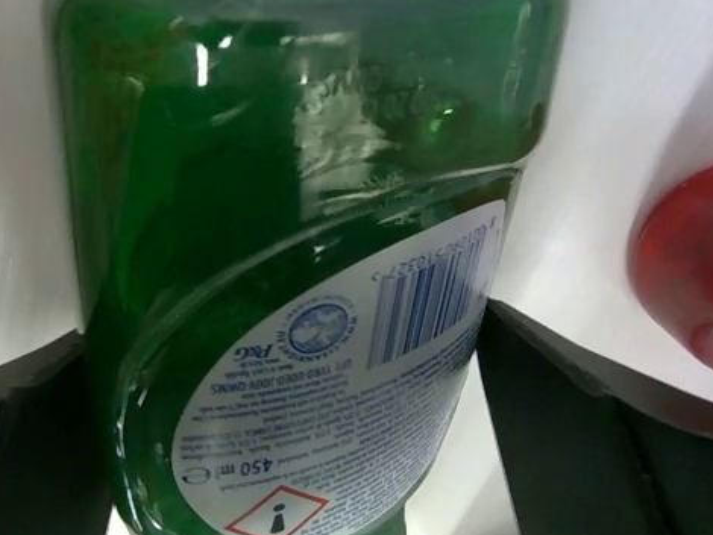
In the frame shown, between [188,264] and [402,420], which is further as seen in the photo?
[402,420]

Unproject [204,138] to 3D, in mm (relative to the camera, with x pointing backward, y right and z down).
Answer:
(-77, -20, -17)

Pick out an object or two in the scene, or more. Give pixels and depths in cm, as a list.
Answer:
- dark green bottle (279, 155): 7.9 cm

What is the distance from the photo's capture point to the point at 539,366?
0.361ft

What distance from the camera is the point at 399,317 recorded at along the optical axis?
0.100 meters

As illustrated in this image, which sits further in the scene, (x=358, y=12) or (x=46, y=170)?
(x=46, y=170)

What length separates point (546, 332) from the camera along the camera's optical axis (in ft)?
0.394

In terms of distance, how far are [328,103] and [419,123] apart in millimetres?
16

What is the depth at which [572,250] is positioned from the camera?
0.554ft

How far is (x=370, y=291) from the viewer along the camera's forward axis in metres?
0.094

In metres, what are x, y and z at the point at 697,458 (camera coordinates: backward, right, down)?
(-0.066, 0.036, 0.020)

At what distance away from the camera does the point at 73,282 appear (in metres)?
0.141

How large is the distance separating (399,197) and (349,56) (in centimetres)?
2.2

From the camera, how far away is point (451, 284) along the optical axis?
0.104 metres

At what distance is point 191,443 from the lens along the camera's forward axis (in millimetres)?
95

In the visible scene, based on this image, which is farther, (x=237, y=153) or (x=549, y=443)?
(x=549, y=443)

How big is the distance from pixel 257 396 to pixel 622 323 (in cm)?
13.4

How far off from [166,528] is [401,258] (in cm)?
6.3
